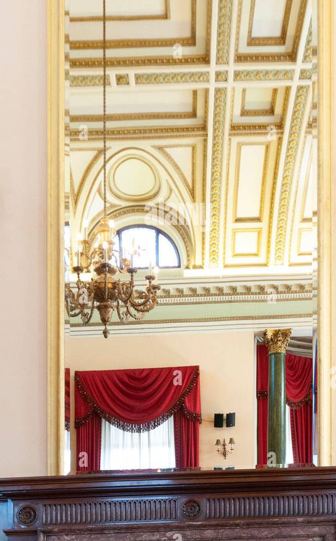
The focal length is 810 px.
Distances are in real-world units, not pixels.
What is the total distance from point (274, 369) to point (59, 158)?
4.95ft

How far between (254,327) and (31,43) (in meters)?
1.86

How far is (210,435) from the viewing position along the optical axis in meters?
3.90

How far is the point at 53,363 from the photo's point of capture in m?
3.96

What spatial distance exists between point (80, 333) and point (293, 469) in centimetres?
121

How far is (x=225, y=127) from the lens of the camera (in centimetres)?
423

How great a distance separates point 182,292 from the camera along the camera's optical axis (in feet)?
13.3

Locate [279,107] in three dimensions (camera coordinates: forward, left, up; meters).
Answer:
(4.16, -0.58, 0.85)

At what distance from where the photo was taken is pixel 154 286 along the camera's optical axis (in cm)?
404

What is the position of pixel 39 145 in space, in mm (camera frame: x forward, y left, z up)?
(4103, 657, 638)

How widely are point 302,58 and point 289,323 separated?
1394 mm

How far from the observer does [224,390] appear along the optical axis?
3922 mm

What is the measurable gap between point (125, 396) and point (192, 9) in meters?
2.06

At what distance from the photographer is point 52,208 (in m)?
4.05

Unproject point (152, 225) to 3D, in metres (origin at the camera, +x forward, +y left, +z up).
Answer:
(4.05, 0.08, 0.22)

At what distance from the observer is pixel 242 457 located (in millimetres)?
3871

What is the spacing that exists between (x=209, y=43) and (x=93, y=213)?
1120 mm

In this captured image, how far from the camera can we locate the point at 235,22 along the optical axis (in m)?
4.28
